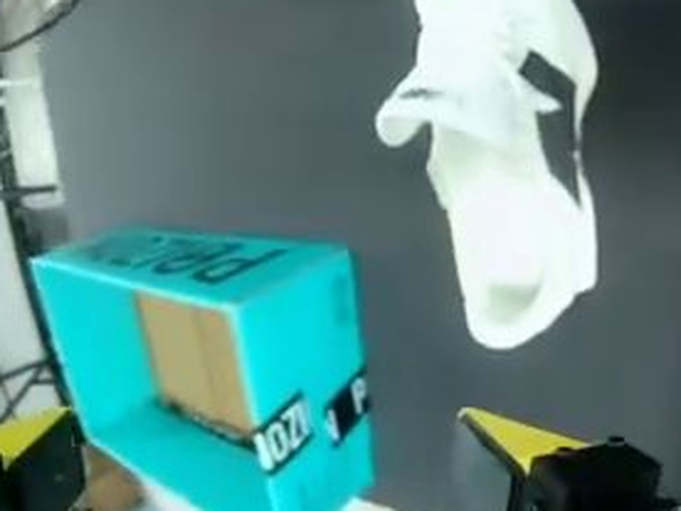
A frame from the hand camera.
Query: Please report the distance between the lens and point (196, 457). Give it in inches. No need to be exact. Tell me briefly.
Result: About 25 inches from the camera.
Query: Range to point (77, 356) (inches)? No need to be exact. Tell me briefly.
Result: Estimated at 26 inches.
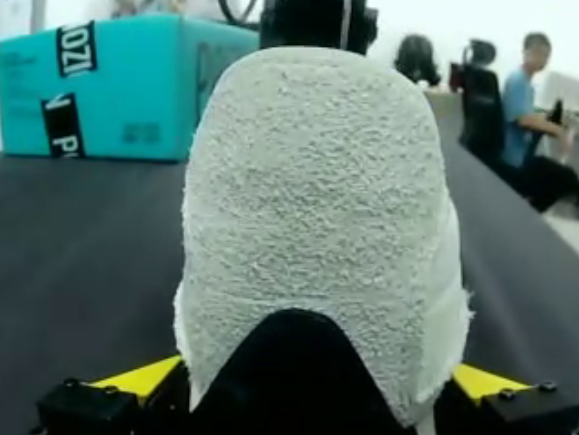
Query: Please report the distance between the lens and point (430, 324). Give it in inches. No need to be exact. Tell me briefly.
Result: About 3 inches from the camera.
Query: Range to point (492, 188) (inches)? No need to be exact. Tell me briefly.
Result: Estimated at 16 inches.
